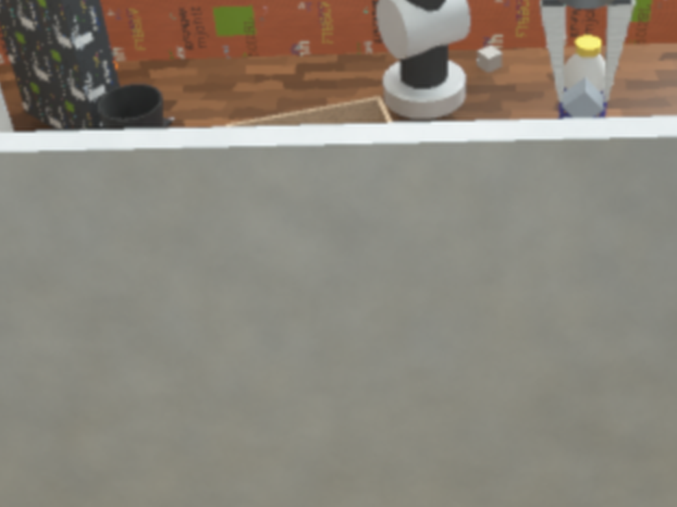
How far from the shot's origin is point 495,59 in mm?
1510

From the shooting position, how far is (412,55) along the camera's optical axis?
4.563 feet

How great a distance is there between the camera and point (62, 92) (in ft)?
4.610

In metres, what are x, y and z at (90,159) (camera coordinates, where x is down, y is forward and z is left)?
(-0.059, 0.665, 0.155)

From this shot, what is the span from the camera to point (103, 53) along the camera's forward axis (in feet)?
4.446

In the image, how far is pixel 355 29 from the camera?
1.774 m

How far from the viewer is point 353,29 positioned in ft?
5.821

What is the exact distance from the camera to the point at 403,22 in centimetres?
134.6

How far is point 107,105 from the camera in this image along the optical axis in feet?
4.479

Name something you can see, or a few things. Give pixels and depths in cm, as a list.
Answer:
- box [48,18]: 131.7 cm
